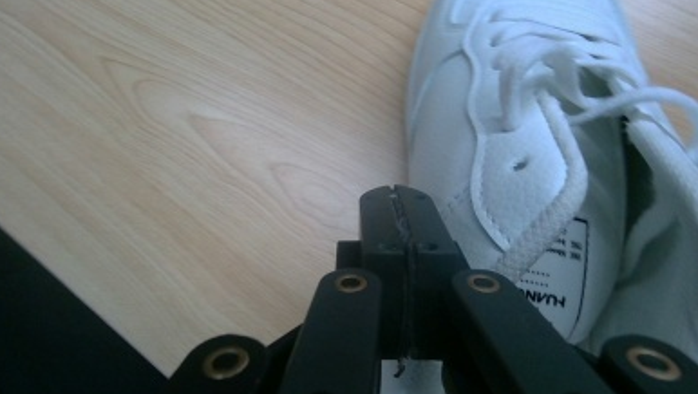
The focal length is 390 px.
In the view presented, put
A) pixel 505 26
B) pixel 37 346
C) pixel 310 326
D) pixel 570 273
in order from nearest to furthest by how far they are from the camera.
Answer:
pixel 310 326 → pixel 570 273 → pixel 505 26 → pixel 37 346

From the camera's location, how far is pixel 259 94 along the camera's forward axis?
0.22 meters

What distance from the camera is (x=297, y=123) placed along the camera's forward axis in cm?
21.6

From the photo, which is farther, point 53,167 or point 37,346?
point 53,167

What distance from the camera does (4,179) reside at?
212 millimetres

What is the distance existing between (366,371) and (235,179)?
16.8cm

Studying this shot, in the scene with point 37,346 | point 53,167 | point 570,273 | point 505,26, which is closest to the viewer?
point 570,273

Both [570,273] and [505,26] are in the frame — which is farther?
[505,26]

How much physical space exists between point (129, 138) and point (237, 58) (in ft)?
0.25

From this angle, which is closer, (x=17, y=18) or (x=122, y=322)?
(x=122, y=322)

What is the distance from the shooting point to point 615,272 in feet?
0.42

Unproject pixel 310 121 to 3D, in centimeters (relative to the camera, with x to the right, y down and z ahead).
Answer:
(-2.1, -4.1, 21.6)

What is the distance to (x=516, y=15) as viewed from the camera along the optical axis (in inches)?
5.79

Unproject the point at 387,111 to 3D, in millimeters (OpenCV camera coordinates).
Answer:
(22, -47, 216)

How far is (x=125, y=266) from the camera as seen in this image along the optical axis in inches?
7.58

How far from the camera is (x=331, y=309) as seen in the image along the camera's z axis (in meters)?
0.07

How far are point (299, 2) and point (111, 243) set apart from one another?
17.6 cm

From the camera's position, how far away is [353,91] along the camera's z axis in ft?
0.73

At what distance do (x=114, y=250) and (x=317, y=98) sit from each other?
0.13 m

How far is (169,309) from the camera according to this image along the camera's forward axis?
18.4cm

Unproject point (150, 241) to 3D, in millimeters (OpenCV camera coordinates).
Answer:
(-98, 22, 196)

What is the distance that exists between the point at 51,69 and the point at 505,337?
0.28 m

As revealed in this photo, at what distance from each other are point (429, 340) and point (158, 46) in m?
0.24
